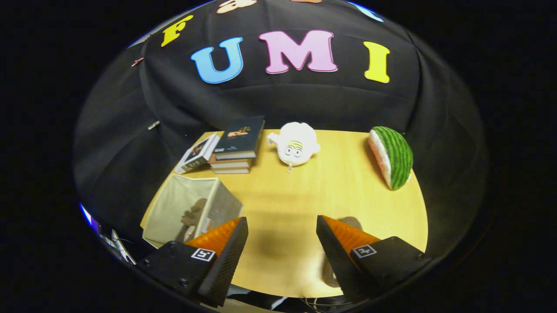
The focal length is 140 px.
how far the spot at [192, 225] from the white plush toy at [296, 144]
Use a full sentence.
The straight-line distance between the spot at [192, 225] and the white plush toy at [296, 144] is 461 mm.
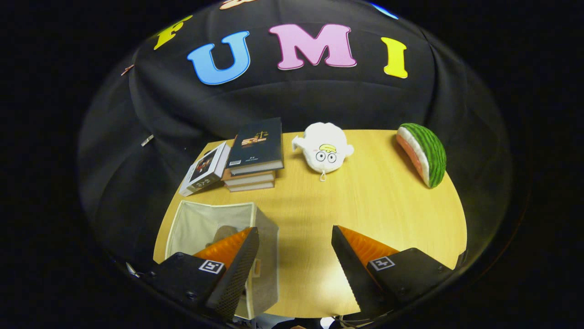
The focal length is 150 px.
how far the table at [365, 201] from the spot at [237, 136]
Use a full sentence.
The straight-line distance between the table at [365, 201] and the spot at [237, 136] is 499 mm.
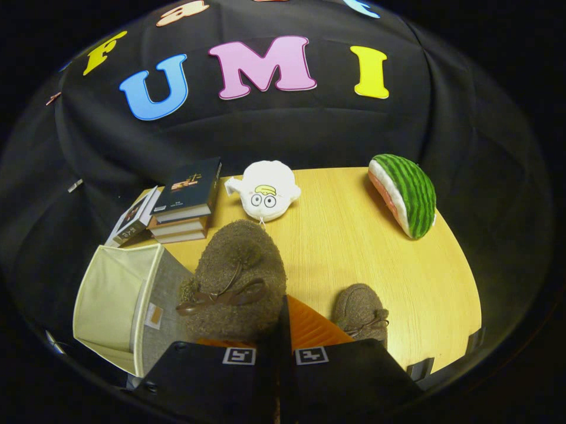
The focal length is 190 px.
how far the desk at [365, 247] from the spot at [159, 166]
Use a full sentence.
The straight-line distance between the desk at [365, 247] and the spot at [159, 166] is 867 mm.
